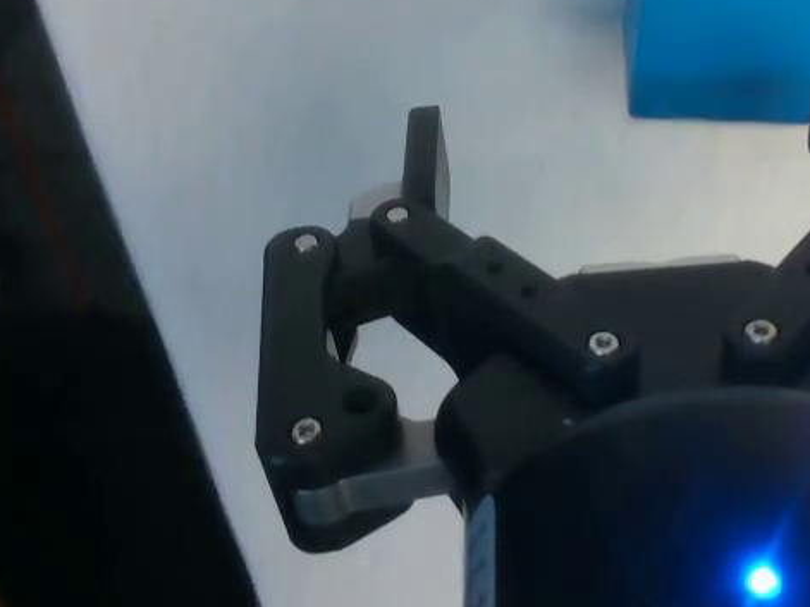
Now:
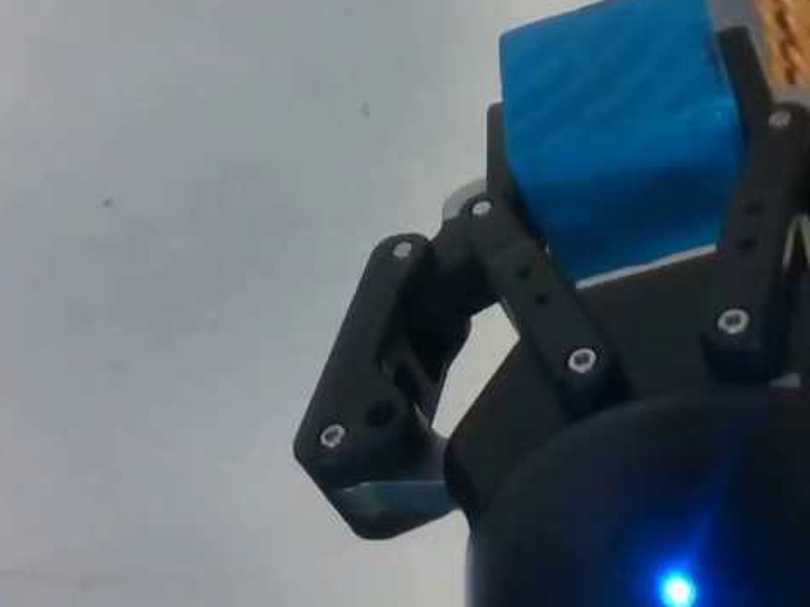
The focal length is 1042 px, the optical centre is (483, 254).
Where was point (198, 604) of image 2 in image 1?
out of view
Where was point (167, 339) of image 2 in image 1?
hidden
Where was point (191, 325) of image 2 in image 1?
hidden
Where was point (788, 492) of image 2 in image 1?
on the gripper
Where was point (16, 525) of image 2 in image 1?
[349, 595]
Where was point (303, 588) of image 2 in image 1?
out of view
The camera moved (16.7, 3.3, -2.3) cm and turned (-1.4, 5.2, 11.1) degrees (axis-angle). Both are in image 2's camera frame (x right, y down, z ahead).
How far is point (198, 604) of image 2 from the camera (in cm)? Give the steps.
In image 1: out of view, so can't triangulate
Depth ≈ 64.3 cm
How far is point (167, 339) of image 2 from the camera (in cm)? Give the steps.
In image 1: hidden, so can't triangulate
Depth ≈ 48.5 cm
